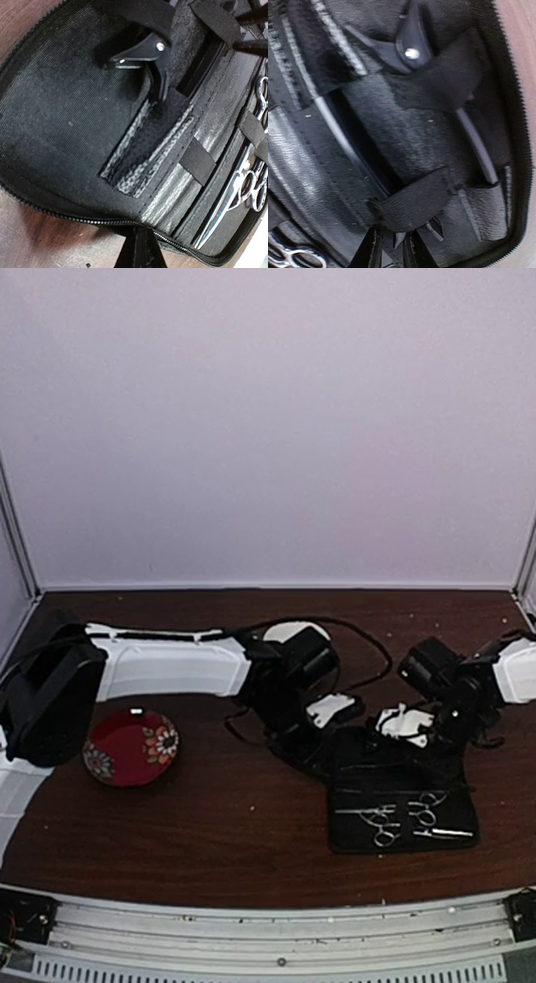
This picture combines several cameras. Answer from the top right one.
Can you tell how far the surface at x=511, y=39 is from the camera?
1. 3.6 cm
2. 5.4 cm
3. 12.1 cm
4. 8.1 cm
4.
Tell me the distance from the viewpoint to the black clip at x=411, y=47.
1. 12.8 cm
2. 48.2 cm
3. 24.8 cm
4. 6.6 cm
4.
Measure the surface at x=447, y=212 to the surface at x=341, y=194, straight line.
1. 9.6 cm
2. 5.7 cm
2.
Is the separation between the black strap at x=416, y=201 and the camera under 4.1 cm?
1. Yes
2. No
2.
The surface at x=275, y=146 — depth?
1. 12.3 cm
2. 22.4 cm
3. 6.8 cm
3.
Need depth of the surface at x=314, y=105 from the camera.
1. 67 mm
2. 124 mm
1.
